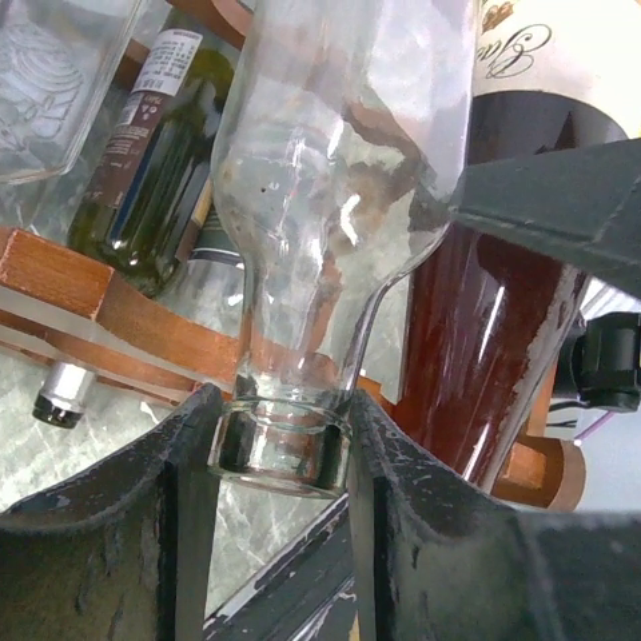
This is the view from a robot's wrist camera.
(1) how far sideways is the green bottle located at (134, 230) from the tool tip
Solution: Roughly 10.4 cm to the left for the green bottle located at (134, 230).
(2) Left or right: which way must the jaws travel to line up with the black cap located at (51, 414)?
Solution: The black cap located at (51, 414)? left.
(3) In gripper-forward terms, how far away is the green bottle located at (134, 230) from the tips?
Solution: I'd say 18.5 cm.
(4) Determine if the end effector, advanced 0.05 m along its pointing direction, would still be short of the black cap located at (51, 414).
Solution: Yes.
